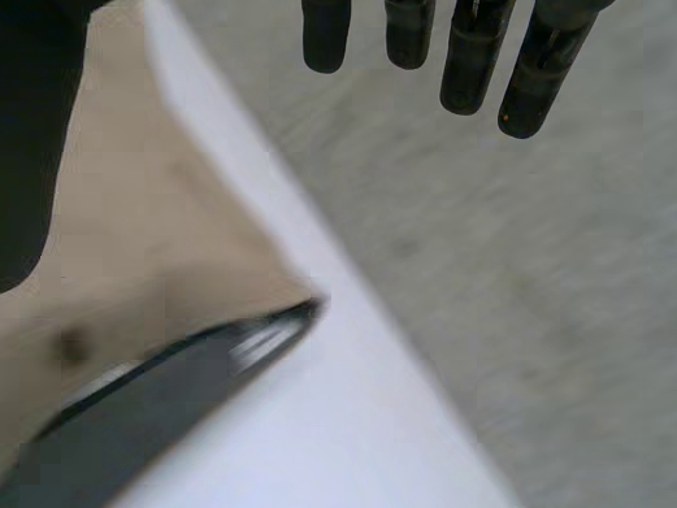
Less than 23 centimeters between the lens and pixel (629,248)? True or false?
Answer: False.
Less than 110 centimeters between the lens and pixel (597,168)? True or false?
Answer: True.
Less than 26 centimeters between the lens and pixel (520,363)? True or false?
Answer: False.
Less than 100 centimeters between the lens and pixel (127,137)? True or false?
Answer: True.
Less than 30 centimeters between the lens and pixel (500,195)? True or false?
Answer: False.
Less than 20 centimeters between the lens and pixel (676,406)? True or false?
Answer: False.
